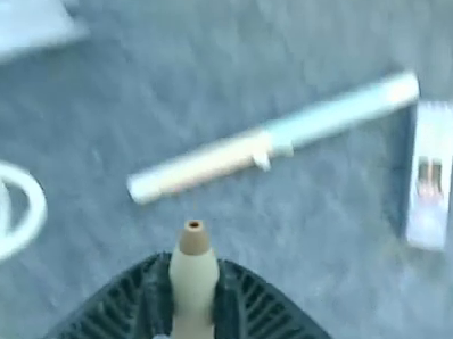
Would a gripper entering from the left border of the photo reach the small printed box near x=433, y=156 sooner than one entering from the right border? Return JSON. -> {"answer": "no"}
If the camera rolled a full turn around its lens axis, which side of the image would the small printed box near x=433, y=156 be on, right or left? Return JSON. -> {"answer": "right"}
